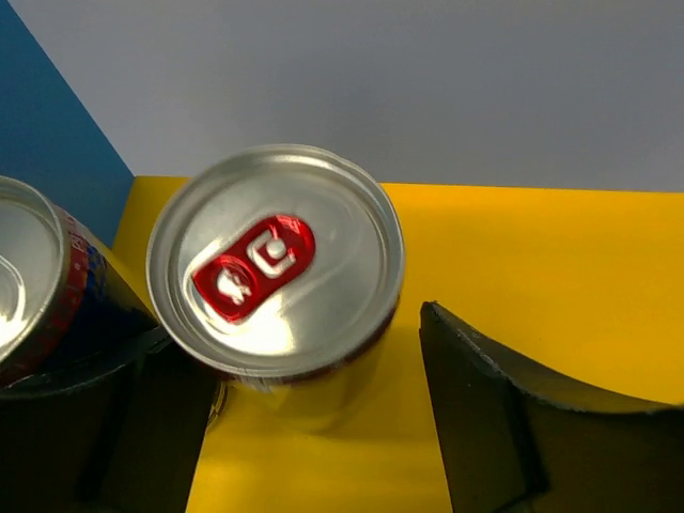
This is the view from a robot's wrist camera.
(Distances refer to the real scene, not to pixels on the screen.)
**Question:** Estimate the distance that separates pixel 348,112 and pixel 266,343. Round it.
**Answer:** 31cm.

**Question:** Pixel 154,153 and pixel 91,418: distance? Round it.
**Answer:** 38cm.

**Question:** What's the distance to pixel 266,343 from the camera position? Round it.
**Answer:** 8cm.

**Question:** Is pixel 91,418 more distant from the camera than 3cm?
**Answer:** Yes.

